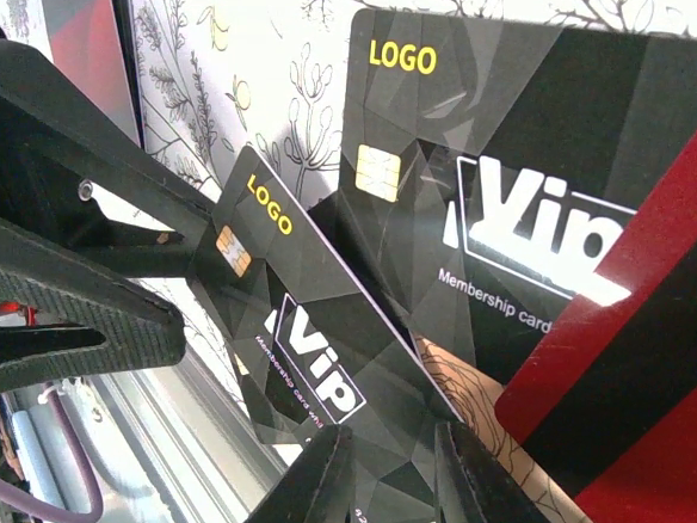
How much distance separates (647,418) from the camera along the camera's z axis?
0.066 meters

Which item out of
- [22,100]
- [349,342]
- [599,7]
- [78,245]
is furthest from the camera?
[78,245]

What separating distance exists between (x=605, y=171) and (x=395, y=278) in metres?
0.045

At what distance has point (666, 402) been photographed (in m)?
0.063

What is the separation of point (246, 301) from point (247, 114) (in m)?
0.048

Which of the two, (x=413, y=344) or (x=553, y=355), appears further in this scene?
(x=413, y=344)

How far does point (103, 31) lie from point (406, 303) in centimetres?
15.6

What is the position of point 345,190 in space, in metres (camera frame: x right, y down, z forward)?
(0.000, -0.014, 0.105)

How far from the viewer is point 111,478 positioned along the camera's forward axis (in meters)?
0.342

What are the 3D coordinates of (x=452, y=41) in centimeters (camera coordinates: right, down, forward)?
(1.6, -3.4, 7.8)

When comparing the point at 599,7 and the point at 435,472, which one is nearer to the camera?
the point at 599,7

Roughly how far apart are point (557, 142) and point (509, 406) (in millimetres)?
44

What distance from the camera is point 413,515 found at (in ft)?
0.361

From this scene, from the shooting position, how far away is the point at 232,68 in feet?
0.426

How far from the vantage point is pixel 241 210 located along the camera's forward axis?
0.415 ft

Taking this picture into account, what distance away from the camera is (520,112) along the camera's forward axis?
7.1 cm

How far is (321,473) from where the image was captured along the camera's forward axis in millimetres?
72

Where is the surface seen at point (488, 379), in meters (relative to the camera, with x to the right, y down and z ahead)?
(0.024, 0.020, 0.086)

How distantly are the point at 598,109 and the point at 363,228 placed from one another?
0.051 m

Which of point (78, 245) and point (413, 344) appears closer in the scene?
point (413, 344)

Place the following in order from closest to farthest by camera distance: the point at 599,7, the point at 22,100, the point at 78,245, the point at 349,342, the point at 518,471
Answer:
the point at 599,7 < the point at 518,471 < the point at 349,342 < the point at 22,100 < the point at 78,245

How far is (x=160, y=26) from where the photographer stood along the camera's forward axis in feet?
0.507

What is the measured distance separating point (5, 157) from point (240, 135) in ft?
0.219
